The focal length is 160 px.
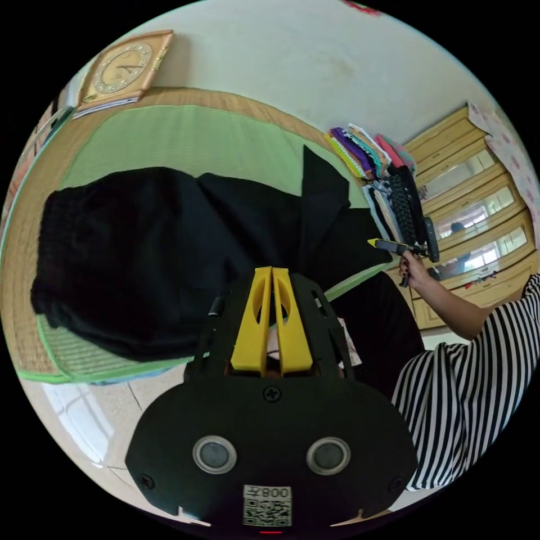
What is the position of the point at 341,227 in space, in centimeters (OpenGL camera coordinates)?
(20.1, 14.2, -42.6)

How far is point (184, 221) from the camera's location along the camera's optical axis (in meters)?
0.198

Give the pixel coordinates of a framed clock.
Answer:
(121, 67)

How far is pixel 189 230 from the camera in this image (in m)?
0.201

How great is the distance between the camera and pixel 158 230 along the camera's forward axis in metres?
0.175

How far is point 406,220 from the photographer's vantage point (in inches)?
23.41

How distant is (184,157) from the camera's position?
0.253 meters

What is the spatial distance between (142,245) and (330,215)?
43.4 cm

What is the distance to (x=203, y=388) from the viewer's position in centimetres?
4.7

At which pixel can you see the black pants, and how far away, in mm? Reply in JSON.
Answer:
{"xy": [168, 247], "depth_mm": 182}

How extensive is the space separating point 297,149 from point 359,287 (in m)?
0.550

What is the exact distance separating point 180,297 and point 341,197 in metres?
0.609

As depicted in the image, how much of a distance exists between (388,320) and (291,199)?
0.452 meters

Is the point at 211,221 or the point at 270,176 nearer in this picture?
the point at 211,221

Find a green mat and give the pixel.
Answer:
(186, 140)

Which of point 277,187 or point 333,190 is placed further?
point 333,190

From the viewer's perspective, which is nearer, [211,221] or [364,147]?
[211,221]

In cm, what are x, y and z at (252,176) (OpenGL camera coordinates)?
(-4.9, 23.6, -33.2)

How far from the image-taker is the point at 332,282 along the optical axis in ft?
1.151

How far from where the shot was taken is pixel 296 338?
0.073m
